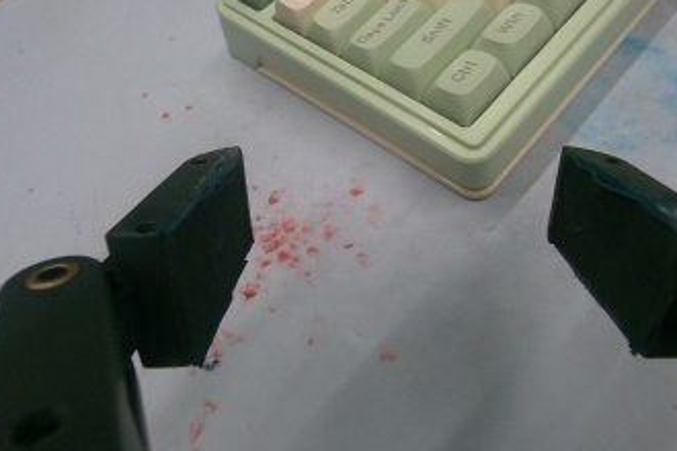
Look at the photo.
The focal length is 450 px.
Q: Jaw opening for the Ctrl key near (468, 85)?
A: 0.9 inches.
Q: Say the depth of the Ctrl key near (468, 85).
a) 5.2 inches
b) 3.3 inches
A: a)
